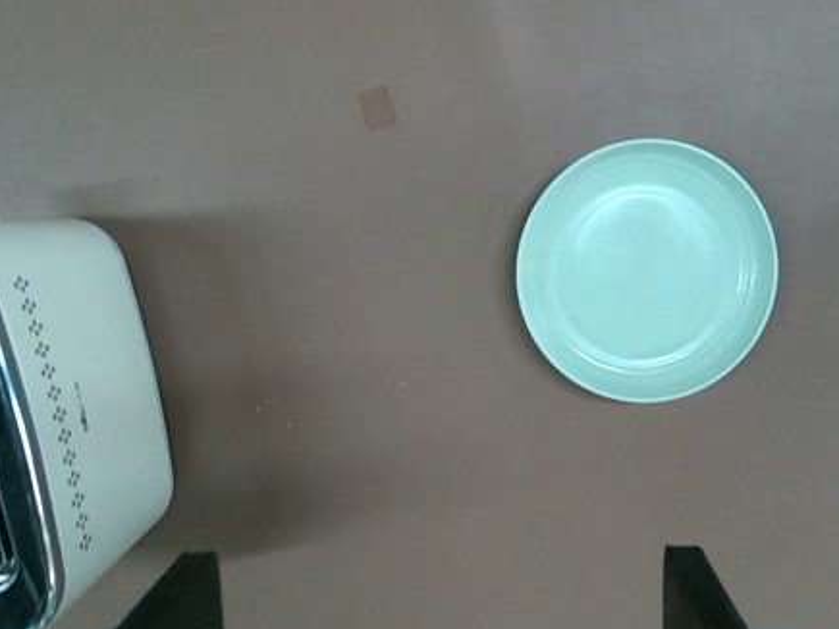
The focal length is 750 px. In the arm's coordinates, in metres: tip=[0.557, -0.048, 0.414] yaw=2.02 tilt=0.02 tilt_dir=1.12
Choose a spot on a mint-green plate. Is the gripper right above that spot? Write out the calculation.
Mint-green plate: at (649, 259)
Where the gripper would land: (474, 304)
Gap right in the picture ~ 0.136 m
Gap up in the picture ~ 0.033 m
Picture right, in the arm's axes = (cos(yaw), sin(yaw)) = (cos(2.02), sin(2.02)) = (-0.434, 0.901)
Picture up, in the arm's axes = (-sin(yaw), cos(yaw)) = (-0.901, -0.434)
Move = gap right * picture right + gap up * picture up = 0.136 * (-0.434, 0.901) + 0.033 * (-0.901, -0.434) = (-0.089, 0.108) m
Goal = tip + move = (0.557, -0.048) + (-0.089, 0.108) = (0.468, 0.060) m
Length of the move = sqrt((-0.089)**2 + 0.108**2) = 0.140 m
Lined up (within 0.02 m)? 0.140 >= 0.02, so no
